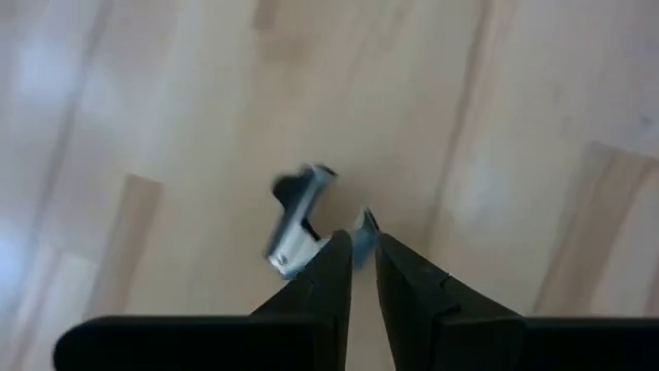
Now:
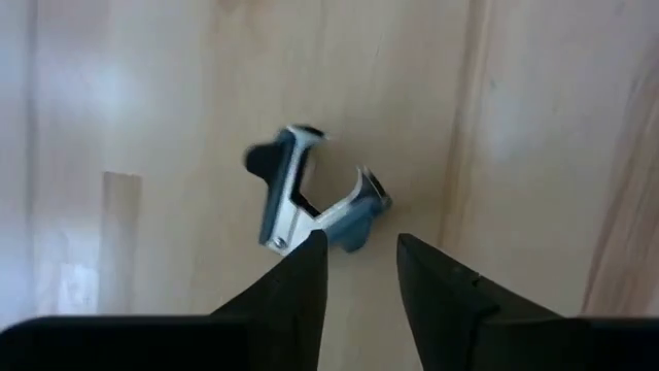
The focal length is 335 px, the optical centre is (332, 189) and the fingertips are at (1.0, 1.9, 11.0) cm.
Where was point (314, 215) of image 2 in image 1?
[316, 239]
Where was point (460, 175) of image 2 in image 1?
[437, 230]
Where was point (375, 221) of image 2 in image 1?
[369, 250]
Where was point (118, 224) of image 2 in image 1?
[131, 223]
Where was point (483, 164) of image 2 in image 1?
[457, 223]
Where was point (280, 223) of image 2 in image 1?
[286, 242]
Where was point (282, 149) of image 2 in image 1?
[303, 183]
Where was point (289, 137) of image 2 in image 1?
[310, 174]
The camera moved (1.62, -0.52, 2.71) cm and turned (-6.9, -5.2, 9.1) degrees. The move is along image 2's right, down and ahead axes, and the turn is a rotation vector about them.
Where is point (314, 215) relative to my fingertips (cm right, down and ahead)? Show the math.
Same point in image 1: (316, 239)
Lens distortion: small
Without the rotation = (316, 239) rotated by (6.9, 5.2, -9.1) degrees = (351, 198)
Parallax in x = 351 − 314 = 37 px
Pixels from centre = 351 − 332 = 19 px
Depth = (focal length × move right − pixels from centre × move ahead) ÷ parallax = (335 × 1.62 − 19 × 2.71) ÷ 37 = (542.7 − 51.49) ÷ 37 = 491.21 ÷ 37 = 13.3 cm
Right of the camera = (x − centre x) × depth ÷ focal length = (314 − 332) × 13.3 ÷ 335 = -0.7 cm
Down from the camera = (y − centre y) × depth ÷ focal length = (215 − 189) × 13.3 ÷ 335 = 1.0 cm
From the fingertips = (right, down, depth) − fingertips = (-0.7, 1.0, 13.3) − (1.0, 1.9, 11.0) = (-1.7, -0.9, 2.3) cm
Between the fingers? no
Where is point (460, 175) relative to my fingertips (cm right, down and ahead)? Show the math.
Same point in image 1: (437, 230)
Lens distortion: small
Without the rotation = (437, 230) rotated by (6.9, 5.2, -9.1) degrees = (473, 170)
Parallax in x = 473 − 460 = 13 px
Pixels from centre = 473 − 332 = 141 px
Depth = (focal length × move right − pixels from centre × move ahead) ÷ parallax = (335 × 1.62 − 141 × 2.71) ÷ 13 = (542.7 − 382.11) ÷ 13 = 160.59 ÷ 13 = 12.4 cm
Right of the camera = (x − centre x) × depth ÷ focal length = (460 − 332) × 12.4 ÷ 335 = 4.7 cm
Down from the camera = (y − centre y) × depth ÷ focal length = (175 − 189) × 12.4 ÷ 335 = -0.5 cm
From the fingertips = (right, down, depth) − fingertips = (4.7, -0.5, 12.4) − (1.0, 1.9, 11.0) = (3.7, -2.4, 1.4) cm
Between the fingers? no
